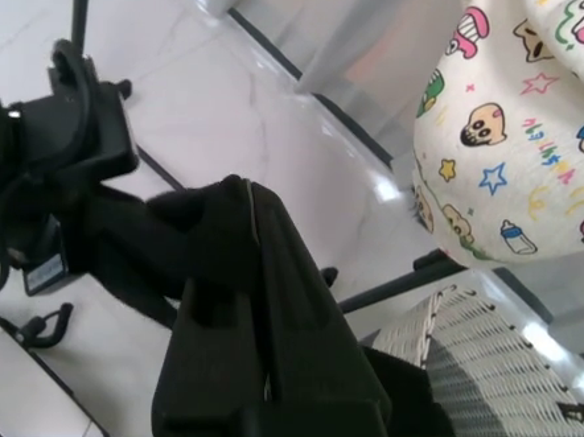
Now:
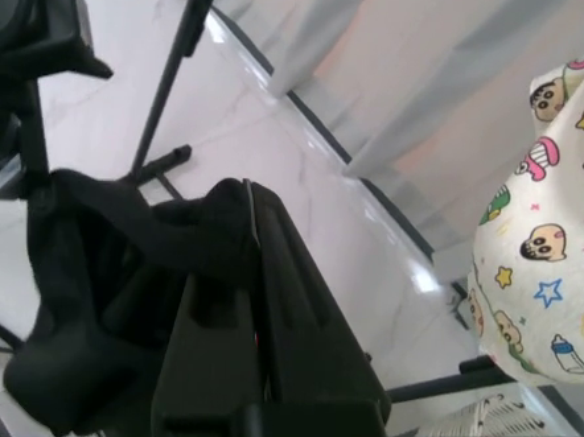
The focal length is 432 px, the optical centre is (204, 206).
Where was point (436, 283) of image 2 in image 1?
[397, 190]
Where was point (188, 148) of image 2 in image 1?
[127, 83]
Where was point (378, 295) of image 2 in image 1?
[340, 209]
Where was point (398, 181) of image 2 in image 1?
[351, 92]
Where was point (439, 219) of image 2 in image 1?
[395, 126]
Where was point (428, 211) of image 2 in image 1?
[384, 119]
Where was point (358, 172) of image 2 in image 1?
[310, 87]
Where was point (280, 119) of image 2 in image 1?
[224, 40]
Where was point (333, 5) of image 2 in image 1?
out of view
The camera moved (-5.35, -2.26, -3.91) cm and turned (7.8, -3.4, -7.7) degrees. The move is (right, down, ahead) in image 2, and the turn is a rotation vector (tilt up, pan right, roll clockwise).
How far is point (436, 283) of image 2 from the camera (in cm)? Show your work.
Match in image 1: (397, 190)
Lens distortion: small
Without the rotation = (397, 190) rotated by (-7.8, 3.4, 7.7) degrees = (427, 278)
Disparity in x = 427 - 436 = -9 px, too small to triangulate
Depth by eye ~ 128.5 cm
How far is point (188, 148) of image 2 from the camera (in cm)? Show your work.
Match in image 1: (127, 83)
Lens distortion: small
Without the rotation = (127, 83) rotated by (-7.8, 3.4, 7.7) degrees = (168, 138)
Disparity in x = 168 - 188 = -20 px
Pixels from centre = 168 - 204 = -36 px
Depth = (focal length * move right - pixels from centre * move ahead) / disparity = (432 * (-5.35) - (-36) * (-3.91)) / (-20) = (-2311.2 - 140.76) / (-20) = -2451.96 / (-20) = 122.6 cm
